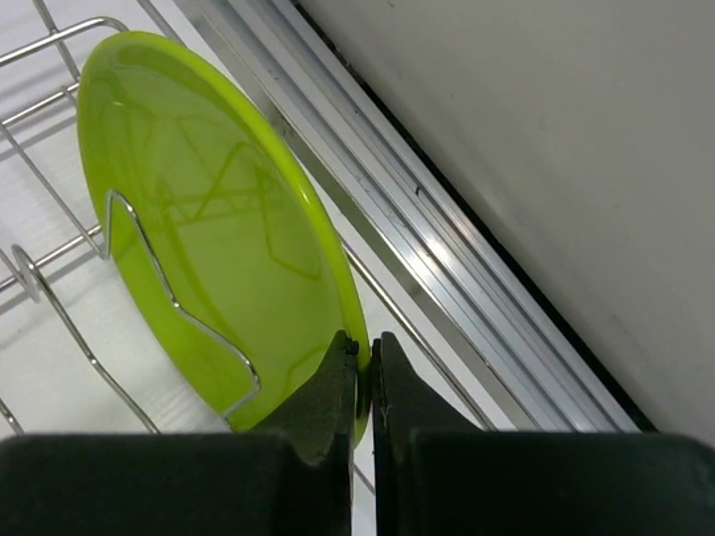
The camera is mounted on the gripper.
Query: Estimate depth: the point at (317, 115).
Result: about 29.2 cm
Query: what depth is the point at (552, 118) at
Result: about 23.5 cm
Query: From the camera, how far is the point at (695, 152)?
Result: about 19.1 cm
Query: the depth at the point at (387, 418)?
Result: about 8.6 cm
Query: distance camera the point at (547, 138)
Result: about 24.4 cm
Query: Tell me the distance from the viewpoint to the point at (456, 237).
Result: about 29.7 cm
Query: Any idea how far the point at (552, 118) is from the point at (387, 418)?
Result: about 19.5 cm
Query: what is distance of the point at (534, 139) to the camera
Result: about 25.2 cm
